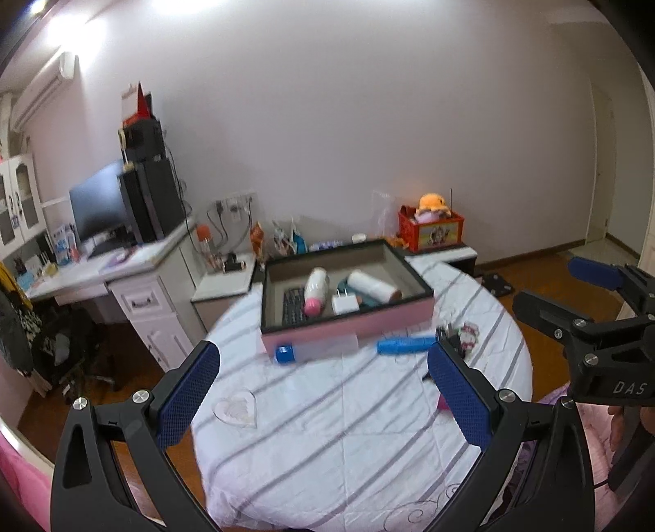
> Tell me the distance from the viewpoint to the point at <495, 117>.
108.9 centimetres
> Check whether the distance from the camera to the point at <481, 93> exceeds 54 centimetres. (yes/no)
yes
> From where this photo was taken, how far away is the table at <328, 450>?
23.3 centimetres
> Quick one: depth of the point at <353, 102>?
106.4 centimetres
